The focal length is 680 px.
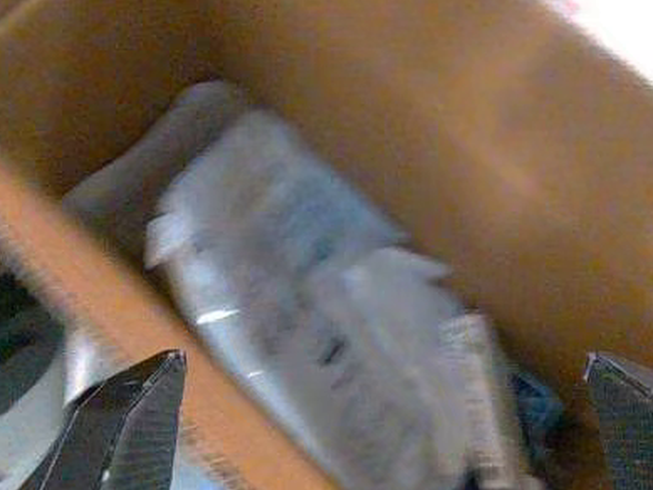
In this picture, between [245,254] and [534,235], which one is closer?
[534,235]

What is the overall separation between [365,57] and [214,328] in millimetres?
186

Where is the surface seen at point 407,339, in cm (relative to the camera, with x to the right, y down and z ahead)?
(6.0, 7.1, 49.7)

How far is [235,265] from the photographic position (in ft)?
1.464

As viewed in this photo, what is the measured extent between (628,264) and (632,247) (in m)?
0.013

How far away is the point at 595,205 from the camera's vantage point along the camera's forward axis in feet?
1.006

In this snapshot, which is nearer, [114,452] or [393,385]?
[114,452]

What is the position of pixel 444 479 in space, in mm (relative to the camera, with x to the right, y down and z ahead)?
(86, 172, 484)

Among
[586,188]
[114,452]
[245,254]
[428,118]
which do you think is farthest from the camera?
[245,254]

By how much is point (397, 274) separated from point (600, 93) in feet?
0.870

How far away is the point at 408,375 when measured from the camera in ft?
1.608

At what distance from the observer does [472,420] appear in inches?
19.07

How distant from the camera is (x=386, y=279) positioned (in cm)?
49.9

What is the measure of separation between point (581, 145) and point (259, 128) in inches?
10.78

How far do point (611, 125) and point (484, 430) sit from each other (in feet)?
0.914

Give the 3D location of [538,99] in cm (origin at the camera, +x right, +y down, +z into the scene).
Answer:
(8.9, -6.1, 28.7)

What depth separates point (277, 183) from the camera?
49.6cm

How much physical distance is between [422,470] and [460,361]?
0.280 ft

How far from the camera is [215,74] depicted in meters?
0.554

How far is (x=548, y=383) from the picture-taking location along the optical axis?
535mm

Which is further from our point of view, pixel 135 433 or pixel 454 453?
pixel 454 453

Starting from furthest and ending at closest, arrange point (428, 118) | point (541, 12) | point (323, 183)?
point (323, 183) > point (428, 118) > point (541, 12)

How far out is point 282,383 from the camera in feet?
1.479
